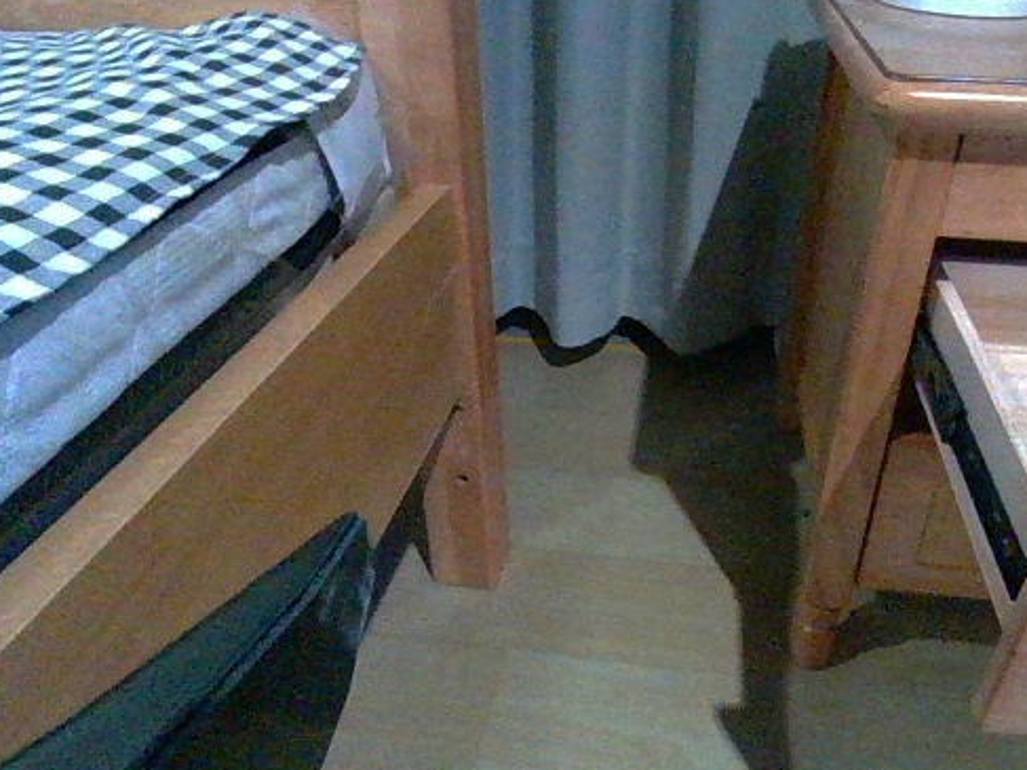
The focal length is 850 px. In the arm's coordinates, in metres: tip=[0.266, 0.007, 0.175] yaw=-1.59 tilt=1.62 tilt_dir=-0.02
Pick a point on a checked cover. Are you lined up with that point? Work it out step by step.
Checked cover: at (106, 110)
Spot straight below the gripper: below the picture
Gap right in the picture ≈ -0.231 m
Gap up in the picture ≈ 0.285 m
Picture right, in the arm's axes = (cos(yaw), sin(yaw)) = (cos(-1.59), sin(-1.59)) = (-0.019, -1.000)
Picture up, in the arm's axes = (-sin(yaw), cos(yaw)) = (1.000, -0.019)
Move = gap right × picture right + gap up × picture up = -0.231 × (-0.019, -1.000) + 0.285 × (1.000, -0.019) = (0.289, 0.226) m
New position = tip + move = (0.266, 0.007) + (0.289, 0.226) = (0.555, 0.233) m
Distance to move = √(0.289² + 0.226²) = 0.367 m
Lined up (within 0.02 m)? 0.367 ≥ 0.02, so no
